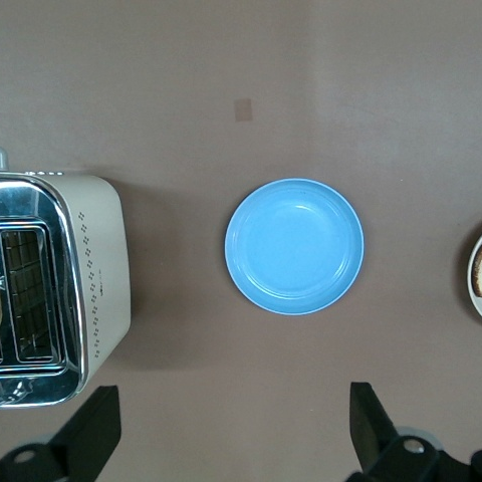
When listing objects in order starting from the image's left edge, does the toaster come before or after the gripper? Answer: before
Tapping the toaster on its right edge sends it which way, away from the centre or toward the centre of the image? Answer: away from the centre
